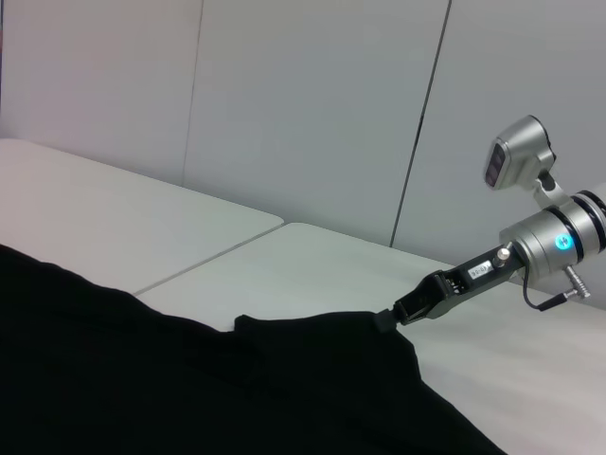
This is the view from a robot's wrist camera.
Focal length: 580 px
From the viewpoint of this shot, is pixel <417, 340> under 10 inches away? no
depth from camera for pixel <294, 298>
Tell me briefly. Looking through the camera, pixel <294, 298> is about 25.2 inches away.
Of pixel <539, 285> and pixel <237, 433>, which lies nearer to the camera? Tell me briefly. Depth-wise, of pixel <539, 285> and pixel <237, 433>, the nearer is pixel <237, 433>.
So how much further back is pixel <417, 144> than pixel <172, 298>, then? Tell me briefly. In this image, pixel <417, 144> is behind pixel <172, 298> by roughly 11.2 inches.
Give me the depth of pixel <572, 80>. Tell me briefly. From the lens, pixel <572, 80> is about 30.8 inches away.
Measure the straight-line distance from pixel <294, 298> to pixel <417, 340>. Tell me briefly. distance from pixel <294, 298> to pixel <417, 340> is roughly 5.5 inches
